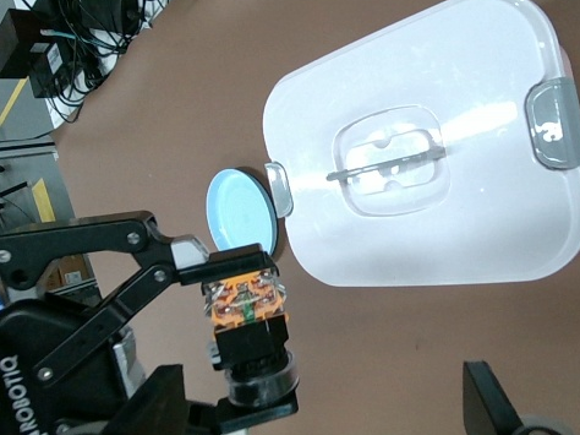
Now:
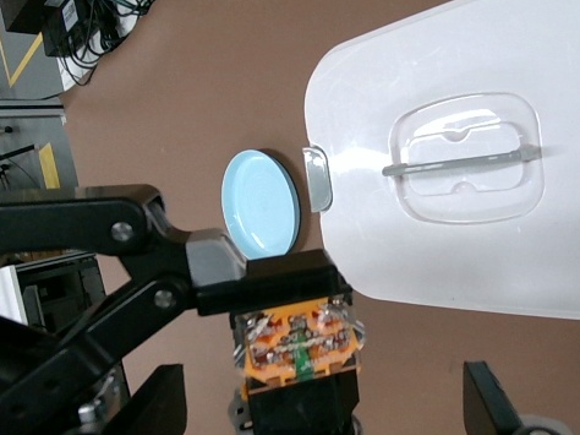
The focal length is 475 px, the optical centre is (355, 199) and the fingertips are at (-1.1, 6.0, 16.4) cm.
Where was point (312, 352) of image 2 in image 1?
[253, 306]
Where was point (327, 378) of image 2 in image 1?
[263, 321]
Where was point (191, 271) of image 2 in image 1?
[175, 260]
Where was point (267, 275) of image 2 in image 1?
[220, 259]
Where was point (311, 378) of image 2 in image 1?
[253, 321]
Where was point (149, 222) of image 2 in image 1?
[148, 232]
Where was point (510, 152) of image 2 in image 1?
[420, 153]
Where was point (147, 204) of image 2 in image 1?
[146, 221]
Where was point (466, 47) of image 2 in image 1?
[382, 72]
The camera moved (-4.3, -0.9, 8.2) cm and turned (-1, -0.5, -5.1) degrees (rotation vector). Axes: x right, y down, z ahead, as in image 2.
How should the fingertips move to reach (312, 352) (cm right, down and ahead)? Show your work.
Same point in image 1: (253, 306)
Lens distortion: small
Without the rotation = (253, 306) rotated by (1, 0.5, 5.1) degrees = (249, 288)
Disparity in y = 288 − 352 = -64 px
Pixels from centre = 288 − 199 = 89 px
Depth = (focal length × move down − pixels from centre × move ahead) ÷ disparity = (475 × (-0.9) − 89 × 8.2) ÷ (-64) = (-427.5 − 729.8) ÷ (-64) = -1157.3 ÷ (-64) = 18.1 cm
Right of the camera = (x − centre x) × depth ÷ focal length = (312 − 355) × 18.1 ÷ 475 = -1.6 cm
Down from the camera = (y − centre y) × depth ÷ focal length = (352 − 199) × 18.1 ÷ 475 = 5.8 cm
Offset = (right, down, depth) − fingertips = (-1.6, 5.8, 18.1) − (-1.1, 6.0, 16.4) = (-0.5, -0.2, 1.7) cm
Would the fingertips close on that exact spot? no
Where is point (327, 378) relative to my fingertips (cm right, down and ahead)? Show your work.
Same point in image 1: (263, 321)
Lens distortion: small
Without the rotation = (263, 321) rotated by (1, 0.5, 5.1) degrees = (258, 304)
Disparity in y = 304 − 378 = -74 px
Pixels from centre = 304 − 199 = 105 px
Depth = (focal length × move down − pixels from centre × move ahead) ÷ disparity = (475 × (-0.9) − 105 × 8.2) ÷ (-74) = (-427.5 − 861) ÷ (-74) = -1288.5 ÷ (-74) = 17.4 cm
Right of the camera = (x − centre x) × depth ÷ focal length = (327 − 355) × 17.4 ÷ 475 = -1.0 cm
Down from the camera = (y − centre y) × depth ÷ focal length = (378 − 199) × 17.4 ÷ 475 = 6.6 cm
Offset = (right, down, depth) − fingertips = (-1.0, 6.6, 17.4) − (-1.1, 6.0, 16.4) = (0.1, 0.6, 1.0) cm
Would the fingertips close on that exact spot? maybe
